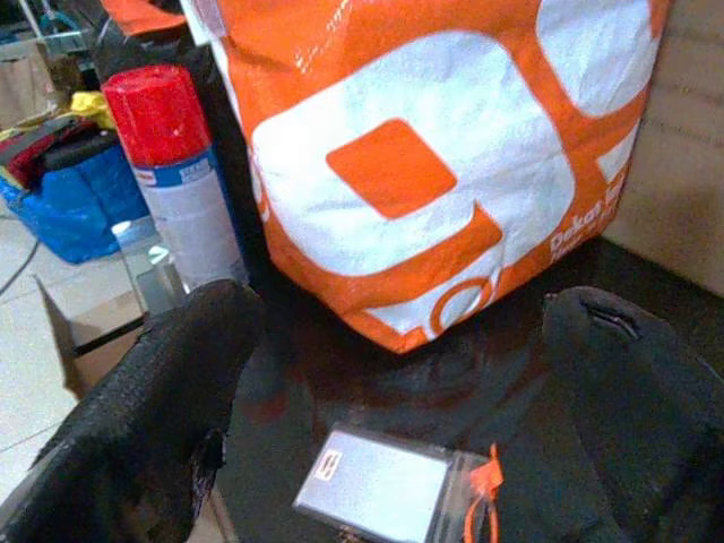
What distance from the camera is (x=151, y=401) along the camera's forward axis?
0.06 metres

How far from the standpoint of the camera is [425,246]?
0.31 metres

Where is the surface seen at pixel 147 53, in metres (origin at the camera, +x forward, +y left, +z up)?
(0.368, 0.179, 0.179)

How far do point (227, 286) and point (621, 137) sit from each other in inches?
13.88

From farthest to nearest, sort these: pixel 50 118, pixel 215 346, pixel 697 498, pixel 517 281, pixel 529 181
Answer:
pixel 50 118 → pixel 517 281 → pixel 529 181 → pixel 215 346 → pixel 697 498

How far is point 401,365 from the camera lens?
14.61 inches

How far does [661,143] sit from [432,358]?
0.26 meters

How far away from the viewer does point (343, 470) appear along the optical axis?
11.74 inches

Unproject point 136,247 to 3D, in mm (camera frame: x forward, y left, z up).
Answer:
(515, 262, 31)

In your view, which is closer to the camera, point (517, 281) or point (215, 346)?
point (215, 346)

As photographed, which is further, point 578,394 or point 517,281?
point 517,281

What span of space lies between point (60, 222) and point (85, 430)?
1368 mm

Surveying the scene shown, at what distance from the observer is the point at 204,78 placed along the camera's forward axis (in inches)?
13.34

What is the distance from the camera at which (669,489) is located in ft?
0.21

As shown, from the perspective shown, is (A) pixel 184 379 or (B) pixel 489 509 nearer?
(A) pixel 184 379

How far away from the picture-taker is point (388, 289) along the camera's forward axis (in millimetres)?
328

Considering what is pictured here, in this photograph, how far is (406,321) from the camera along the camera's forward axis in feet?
1.15

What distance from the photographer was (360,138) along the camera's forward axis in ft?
0.86

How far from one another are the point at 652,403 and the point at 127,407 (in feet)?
0.24

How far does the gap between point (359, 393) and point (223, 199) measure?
7.42 inches

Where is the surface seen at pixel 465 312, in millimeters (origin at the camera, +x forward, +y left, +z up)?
(369, -78, -31)

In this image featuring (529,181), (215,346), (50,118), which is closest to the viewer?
(215,346)

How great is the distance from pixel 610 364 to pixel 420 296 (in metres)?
0.26
